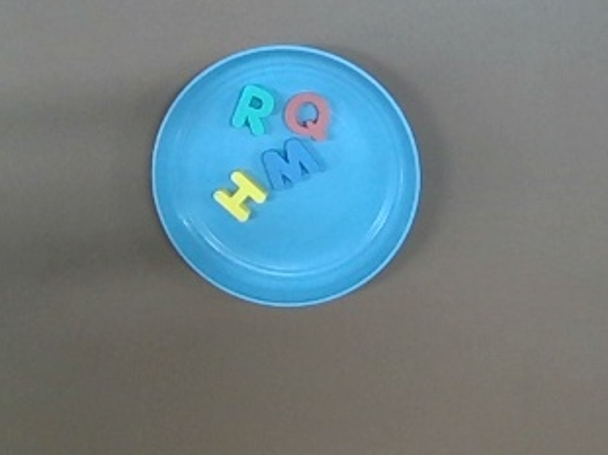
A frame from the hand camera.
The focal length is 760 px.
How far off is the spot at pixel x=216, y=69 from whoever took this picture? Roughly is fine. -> Its depth is about 21 inches.
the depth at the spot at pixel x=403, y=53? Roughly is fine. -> Approximately 22 inches.
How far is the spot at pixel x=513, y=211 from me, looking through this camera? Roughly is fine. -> Approximately 23 inches.
